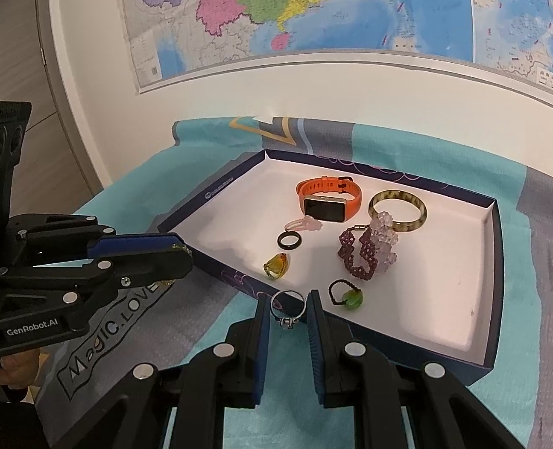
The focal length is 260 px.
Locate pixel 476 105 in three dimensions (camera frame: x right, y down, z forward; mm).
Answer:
(247, -154, 231)

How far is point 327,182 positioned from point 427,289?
0.526 feet

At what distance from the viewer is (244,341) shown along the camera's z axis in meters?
0.09

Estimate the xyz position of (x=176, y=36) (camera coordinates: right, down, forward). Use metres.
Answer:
(-0.221, -0.410, 0.429)

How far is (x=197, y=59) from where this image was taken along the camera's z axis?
44.4 cm

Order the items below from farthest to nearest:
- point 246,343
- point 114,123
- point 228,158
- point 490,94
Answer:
point 114,123, point 228,158, point 490,94, point 246,343

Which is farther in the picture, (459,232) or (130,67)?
(130,67)

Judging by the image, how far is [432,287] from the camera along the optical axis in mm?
176

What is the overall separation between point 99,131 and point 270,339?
128.1 cm

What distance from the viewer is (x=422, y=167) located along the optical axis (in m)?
0.31

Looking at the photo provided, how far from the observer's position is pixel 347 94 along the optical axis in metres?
0.34

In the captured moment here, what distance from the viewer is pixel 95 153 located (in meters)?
1.13

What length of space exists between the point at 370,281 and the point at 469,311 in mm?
87

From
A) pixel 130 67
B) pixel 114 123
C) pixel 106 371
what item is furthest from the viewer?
pixel 114 123

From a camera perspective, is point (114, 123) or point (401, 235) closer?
point (401, 235)

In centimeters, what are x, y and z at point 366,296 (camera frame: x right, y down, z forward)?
(6.8, 5.4, 18.4)

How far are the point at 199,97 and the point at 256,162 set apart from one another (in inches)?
11.35

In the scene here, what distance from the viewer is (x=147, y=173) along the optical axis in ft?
1.48

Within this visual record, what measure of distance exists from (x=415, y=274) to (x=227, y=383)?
17.8 cm

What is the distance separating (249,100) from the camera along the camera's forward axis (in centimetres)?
44.2

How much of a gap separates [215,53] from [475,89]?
43.8cm

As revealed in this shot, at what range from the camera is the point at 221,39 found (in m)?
0.39

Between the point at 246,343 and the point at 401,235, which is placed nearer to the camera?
the point at 246,343
